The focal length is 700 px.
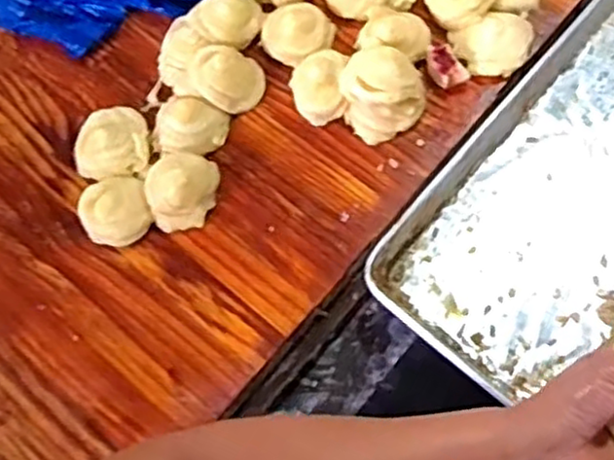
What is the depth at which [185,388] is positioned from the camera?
0.716m

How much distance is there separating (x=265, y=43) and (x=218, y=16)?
5.8 cm

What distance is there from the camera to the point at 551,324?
2.192 ft

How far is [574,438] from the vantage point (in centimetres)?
39.5

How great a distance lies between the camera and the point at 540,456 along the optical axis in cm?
39.7

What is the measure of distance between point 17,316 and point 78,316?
0.061 metres

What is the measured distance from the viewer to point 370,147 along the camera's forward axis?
29.56 inches

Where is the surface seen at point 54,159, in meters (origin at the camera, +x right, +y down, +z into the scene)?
(-0.271, -0.080, 0.861)

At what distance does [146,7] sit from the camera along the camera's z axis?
87.0cm

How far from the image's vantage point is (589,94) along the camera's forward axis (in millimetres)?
735

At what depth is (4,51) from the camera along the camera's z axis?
0.907m

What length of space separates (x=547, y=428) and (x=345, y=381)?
1.151 ft

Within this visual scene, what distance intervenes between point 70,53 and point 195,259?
305 millimetres

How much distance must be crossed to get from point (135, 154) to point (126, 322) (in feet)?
0.583

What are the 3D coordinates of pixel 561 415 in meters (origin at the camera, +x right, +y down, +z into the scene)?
(0.151, 0.111, 0.396)

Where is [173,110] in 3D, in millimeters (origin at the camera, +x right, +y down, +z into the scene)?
(-136, -130, 797)

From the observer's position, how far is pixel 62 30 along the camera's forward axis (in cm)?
88.1

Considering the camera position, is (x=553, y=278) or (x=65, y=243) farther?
(x=65, y=243)

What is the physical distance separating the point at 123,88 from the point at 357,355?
408 mm

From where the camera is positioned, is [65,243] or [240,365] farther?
[65,243]
